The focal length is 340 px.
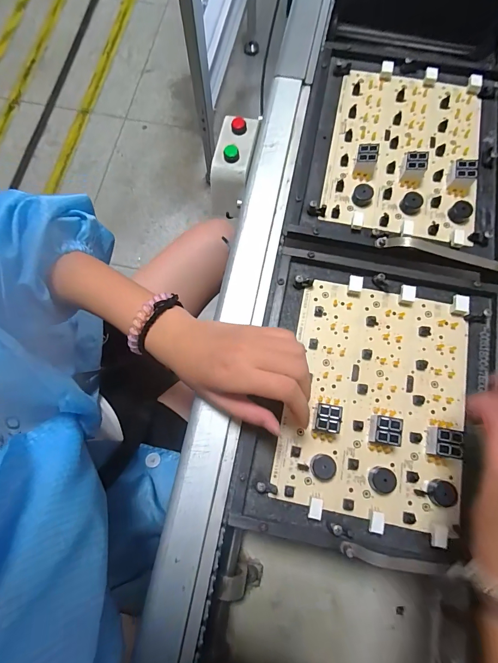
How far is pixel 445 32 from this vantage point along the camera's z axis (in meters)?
0.53

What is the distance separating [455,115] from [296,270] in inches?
11.08

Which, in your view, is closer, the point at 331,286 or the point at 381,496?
the point at 381,496

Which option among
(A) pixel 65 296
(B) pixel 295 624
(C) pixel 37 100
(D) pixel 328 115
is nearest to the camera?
(A) pixel 65 296

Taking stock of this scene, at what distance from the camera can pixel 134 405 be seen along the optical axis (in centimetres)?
53.0

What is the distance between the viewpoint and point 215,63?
3.450 ft

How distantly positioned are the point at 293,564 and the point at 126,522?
8.03 inches

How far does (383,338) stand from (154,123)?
136.1 cm

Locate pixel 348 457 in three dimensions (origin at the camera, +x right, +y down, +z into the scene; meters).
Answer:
(0.092, 0.116, 0.313)

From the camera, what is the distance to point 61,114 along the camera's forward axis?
134.1cm

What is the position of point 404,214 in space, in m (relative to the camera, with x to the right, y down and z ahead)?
(0.173, -0.130, 0.377)

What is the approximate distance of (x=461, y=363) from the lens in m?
0.34

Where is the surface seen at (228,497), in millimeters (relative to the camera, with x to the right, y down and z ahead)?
(-19, 150, 306)

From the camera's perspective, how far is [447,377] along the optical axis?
331mm

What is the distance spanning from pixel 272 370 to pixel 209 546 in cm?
16.8

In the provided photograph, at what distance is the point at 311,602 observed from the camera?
0.38m

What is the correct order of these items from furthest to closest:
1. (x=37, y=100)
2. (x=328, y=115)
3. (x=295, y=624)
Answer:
(x=37, y=100), (x=328, y=115), (x=295, y=624)

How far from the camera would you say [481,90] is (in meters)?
0.41

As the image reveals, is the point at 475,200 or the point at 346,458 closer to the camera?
the point at 346,458

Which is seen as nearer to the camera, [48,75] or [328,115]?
[328,115]

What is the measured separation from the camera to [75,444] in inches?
11.79

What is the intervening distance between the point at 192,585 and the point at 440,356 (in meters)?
0.31

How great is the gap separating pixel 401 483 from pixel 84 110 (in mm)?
1636
